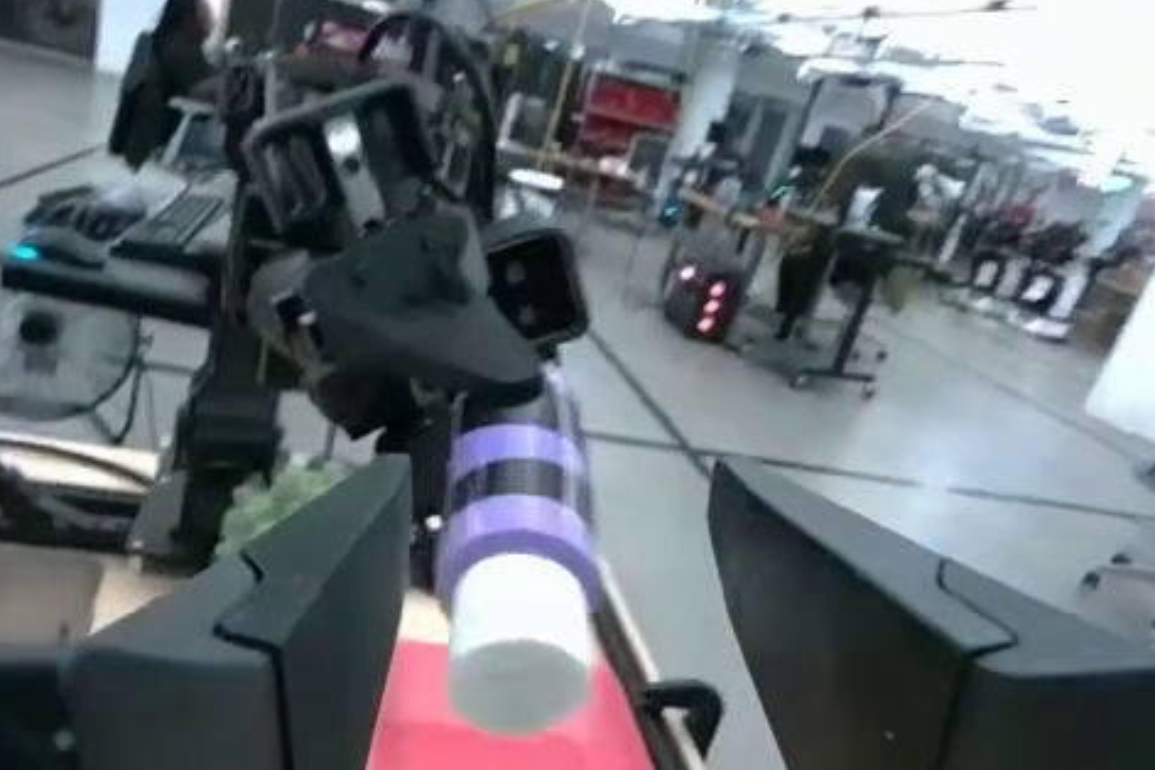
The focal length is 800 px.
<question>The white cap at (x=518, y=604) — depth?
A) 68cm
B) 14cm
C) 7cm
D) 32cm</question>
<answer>B</answer>
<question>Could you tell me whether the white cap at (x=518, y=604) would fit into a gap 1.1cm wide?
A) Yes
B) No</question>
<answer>B</answer>
